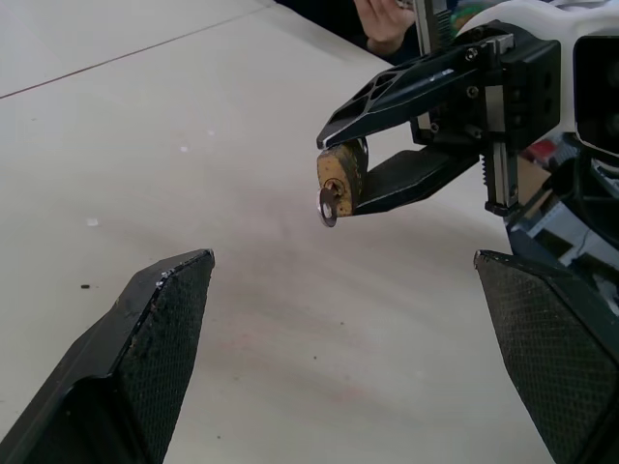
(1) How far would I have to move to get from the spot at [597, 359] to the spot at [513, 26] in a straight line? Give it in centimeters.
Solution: Approximately 14.8cm.
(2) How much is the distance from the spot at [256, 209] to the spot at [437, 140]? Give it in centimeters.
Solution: Somewhere around 12.3cm.
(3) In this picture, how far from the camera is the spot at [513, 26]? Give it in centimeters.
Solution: Around 15.6cm.
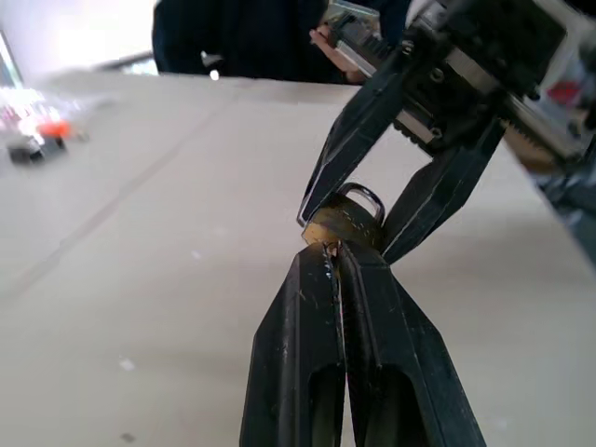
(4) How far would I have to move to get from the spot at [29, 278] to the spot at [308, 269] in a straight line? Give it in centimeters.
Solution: Approximately 23.0cm.
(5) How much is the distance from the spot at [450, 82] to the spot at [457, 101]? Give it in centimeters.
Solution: Somewhere around 0.7cm.
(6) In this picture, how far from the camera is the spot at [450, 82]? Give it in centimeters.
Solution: Around 12.8cm.
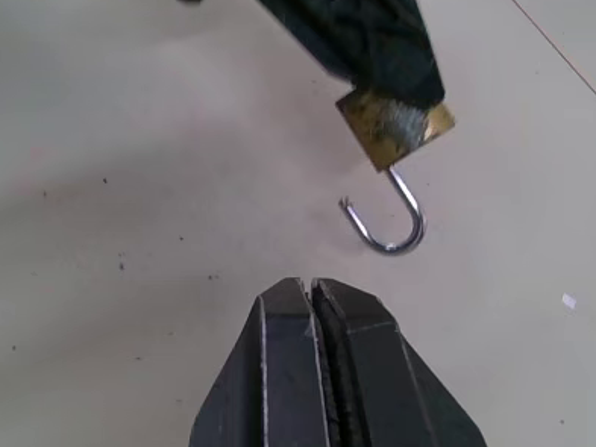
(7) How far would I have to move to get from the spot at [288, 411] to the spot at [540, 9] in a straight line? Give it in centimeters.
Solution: Approximately 32.6cm.
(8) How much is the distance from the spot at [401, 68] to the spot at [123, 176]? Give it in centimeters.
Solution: Somewhere around 9.2cm.
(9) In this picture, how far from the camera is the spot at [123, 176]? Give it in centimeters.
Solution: Around 18.8cm.
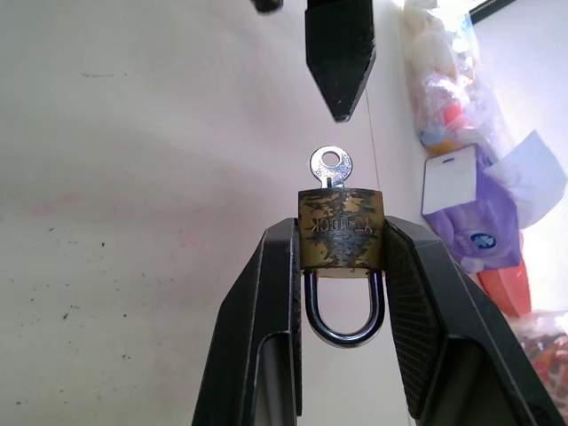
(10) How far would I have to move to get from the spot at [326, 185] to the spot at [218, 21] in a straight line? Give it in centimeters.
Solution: Approximately 16.1cm.
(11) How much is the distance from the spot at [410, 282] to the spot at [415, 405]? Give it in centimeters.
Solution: Somewhere around 2.3cm.
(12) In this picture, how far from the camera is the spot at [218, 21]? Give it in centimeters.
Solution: Around 21.3cm.
